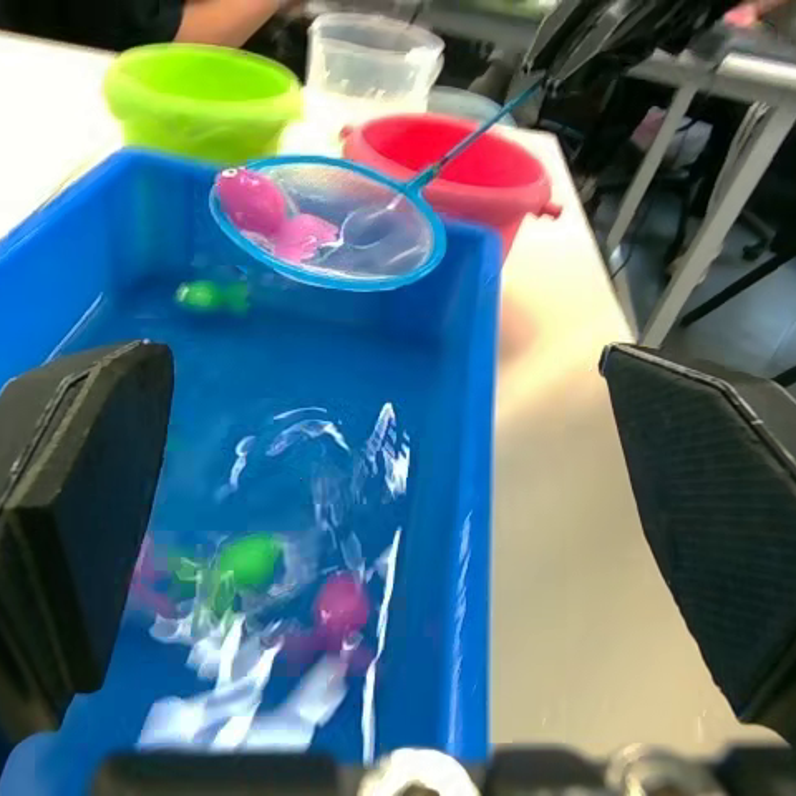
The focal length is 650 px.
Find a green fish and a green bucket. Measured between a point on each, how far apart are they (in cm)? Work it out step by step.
Green fish: pixel (204, 297), depth ≈ 32.8 cm
Green bucket: pixel (181, 116), depth ≈ 33.3 cm
Gap in the image plane ≈ 9.5 cm
Depth gap = 33.3 − 32.8 = 0.5 cm
Distance = √(gap in the image plane² + depth gap²) = √(9.5² + 0.5²) = 9.5 cm
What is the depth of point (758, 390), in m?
0.071
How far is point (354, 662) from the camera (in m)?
0.196
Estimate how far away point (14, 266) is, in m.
0.241
